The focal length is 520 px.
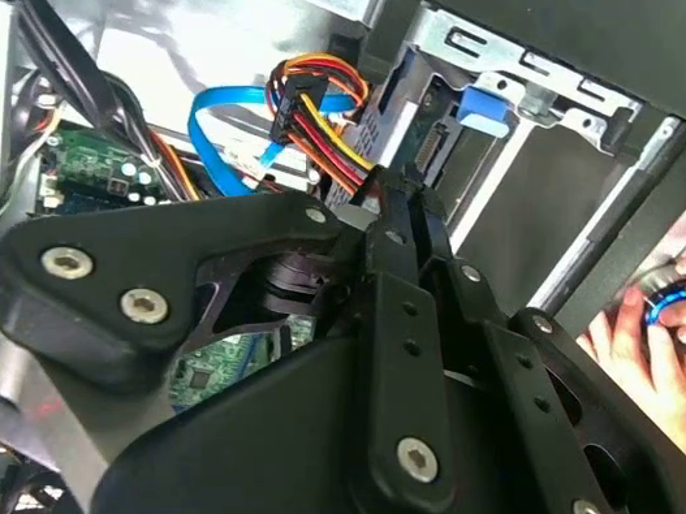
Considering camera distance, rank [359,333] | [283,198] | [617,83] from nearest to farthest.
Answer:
[359,333] < [283,198] < [617,83]

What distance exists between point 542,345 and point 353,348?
0.157 ft

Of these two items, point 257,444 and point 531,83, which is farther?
point 531,83

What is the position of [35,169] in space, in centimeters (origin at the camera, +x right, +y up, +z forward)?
(-18.5, 5.3, 31.5)

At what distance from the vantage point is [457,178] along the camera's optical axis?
186 millimetres

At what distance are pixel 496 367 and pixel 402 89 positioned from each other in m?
0.126

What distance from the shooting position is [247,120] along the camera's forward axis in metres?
0.323

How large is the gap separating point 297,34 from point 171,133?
0.099m

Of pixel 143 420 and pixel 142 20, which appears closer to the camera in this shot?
pixel 143 420

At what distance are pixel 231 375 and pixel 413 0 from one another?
0.359m

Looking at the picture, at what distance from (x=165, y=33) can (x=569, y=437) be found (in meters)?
0.293

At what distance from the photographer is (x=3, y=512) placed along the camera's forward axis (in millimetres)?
343

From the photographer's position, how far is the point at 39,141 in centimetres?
29.0

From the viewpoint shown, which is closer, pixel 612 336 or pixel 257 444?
pixel 257 444

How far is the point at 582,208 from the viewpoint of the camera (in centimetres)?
20.2

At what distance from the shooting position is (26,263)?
0.067 metres

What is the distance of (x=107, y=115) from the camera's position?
0.665 ft

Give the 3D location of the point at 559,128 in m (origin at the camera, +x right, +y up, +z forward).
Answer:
(0.104, 0.062, 0.241)

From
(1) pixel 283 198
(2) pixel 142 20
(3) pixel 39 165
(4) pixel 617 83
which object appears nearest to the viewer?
(1) pixel 283 198

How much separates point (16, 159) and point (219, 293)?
27.3cm

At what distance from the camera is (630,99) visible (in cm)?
15.7

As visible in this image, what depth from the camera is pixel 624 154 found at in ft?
0.548

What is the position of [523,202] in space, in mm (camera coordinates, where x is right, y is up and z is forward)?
(93, 28, 260)
